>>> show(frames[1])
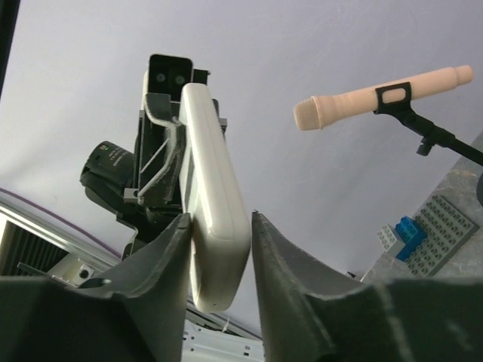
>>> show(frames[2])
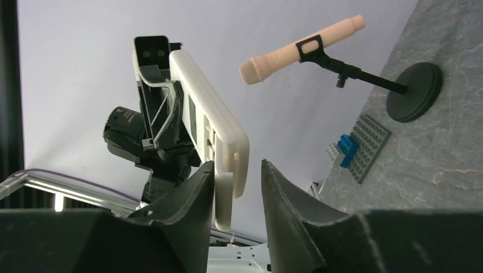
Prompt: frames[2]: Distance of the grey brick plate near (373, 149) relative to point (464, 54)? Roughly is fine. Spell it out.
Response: twenty-two centimetres

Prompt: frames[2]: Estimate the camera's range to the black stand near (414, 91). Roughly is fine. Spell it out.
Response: forty-four centimetres

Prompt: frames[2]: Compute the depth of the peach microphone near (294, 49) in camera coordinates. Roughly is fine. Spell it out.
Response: forty-four centimetres

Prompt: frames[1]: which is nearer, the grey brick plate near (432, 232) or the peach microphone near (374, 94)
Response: the peach microphone

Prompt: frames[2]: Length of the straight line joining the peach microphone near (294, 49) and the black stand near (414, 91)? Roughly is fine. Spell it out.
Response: twenty-three centimetres

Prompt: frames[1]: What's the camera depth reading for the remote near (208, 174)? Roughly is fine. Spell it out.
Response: fourteen centimetres

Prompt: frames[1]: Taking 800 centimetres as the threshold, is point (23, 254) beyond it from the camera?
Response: no

